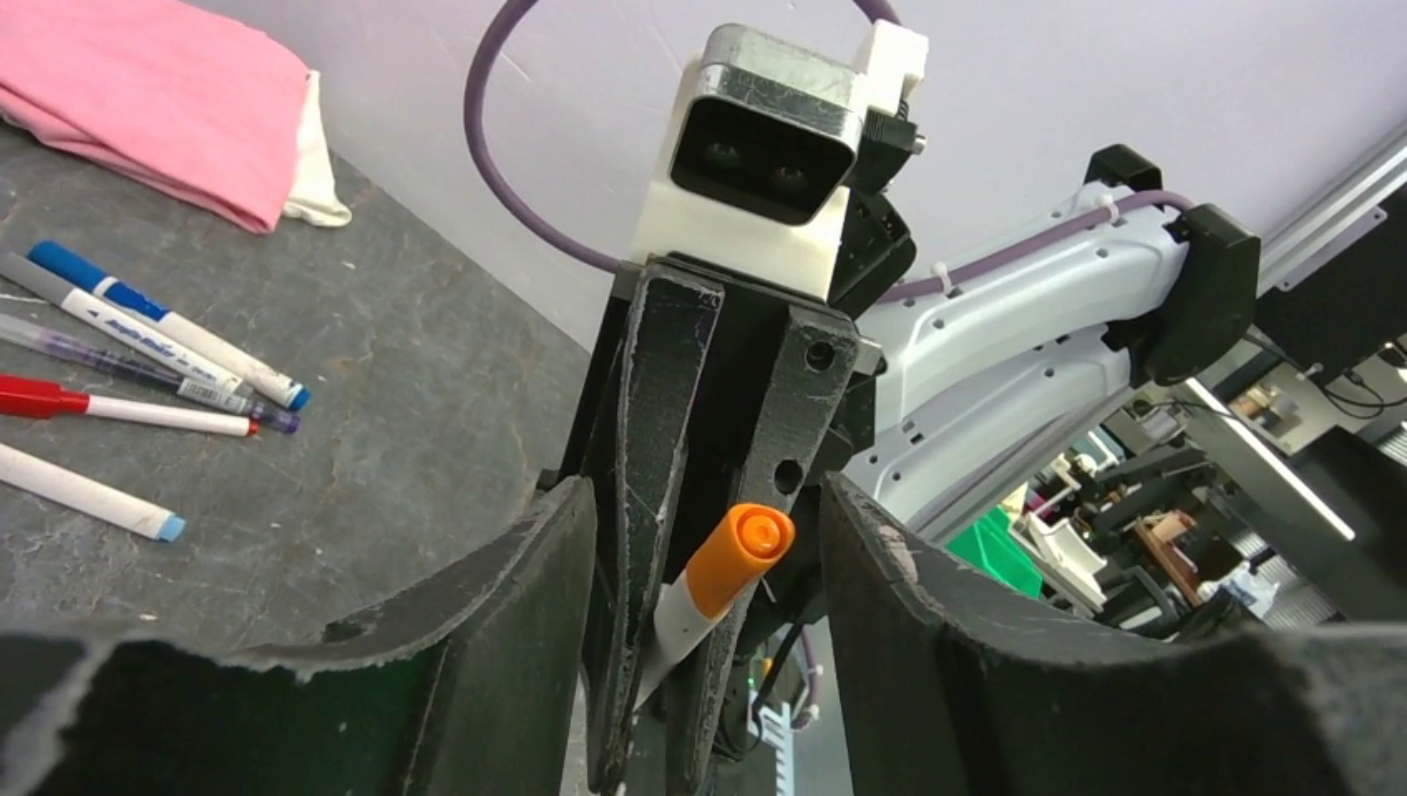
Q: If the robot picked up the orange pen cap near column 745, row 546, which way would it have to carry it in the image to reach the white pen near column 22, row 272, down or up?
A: Up
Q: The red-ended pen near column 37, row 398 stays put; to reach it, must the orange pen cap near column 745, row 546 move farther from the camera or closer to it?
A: Farther
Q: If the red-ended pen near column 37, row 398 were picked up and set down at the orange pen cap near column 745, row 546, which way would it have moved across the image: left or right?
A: Right
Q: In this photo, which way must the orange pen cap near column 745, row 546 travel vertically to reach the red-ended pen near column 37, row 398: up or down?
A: Up
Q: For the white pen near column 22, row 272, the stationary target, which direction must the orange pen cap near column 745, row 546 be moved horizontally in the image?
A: Left
